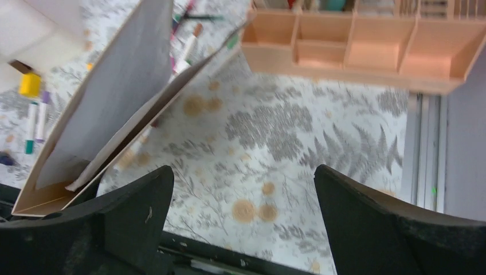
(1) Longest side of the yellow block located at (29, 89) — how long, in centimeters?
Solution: 5.8 centimeters.
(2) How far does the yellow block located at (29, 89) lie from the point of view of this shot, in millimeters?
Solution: 563 millimeters.
